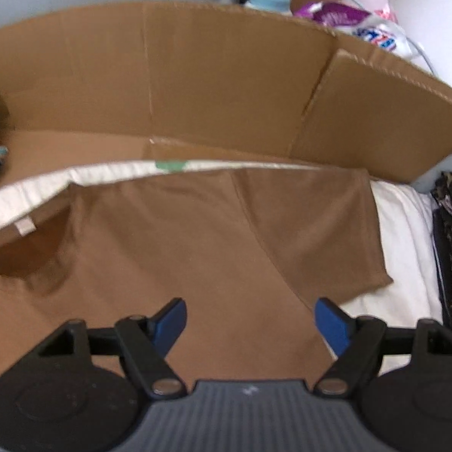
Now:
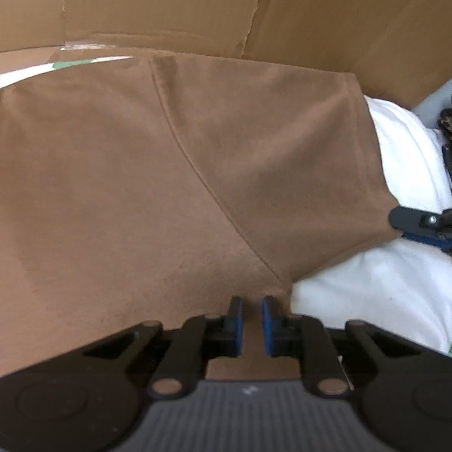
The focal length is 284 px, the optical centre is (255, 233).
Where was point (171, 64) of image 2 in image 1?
[244, 174]
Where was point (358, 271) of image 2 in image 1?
[359, 308]
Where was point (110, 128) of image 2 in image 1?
[213, 224]
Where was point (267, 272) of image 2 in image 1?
[307, 310]
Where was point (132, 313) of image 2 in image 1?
[238, 332]
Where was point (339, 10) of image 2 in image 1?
[354, 130]
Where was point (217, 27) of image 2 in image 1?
[271, 138]
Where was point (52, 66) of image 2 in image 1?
[154, 164]
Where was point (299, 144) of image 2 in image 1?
[326, 231]
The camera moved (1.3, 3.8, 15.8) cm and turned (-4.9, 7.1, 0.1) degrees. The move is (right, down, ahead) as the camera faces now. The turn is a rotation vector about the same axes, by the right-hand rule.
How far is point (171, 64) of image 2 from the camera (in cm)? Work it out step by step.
In image 1: (244, 174)
Lens distortion: too large to triangulate
Depth by eye ≈ 21.9 cm
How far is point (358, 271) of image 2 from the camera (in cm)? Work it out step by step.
In image 1: (359, 308)
Lens distortion: too large to triangulate
Depth by eye ≈ 20.2 cm
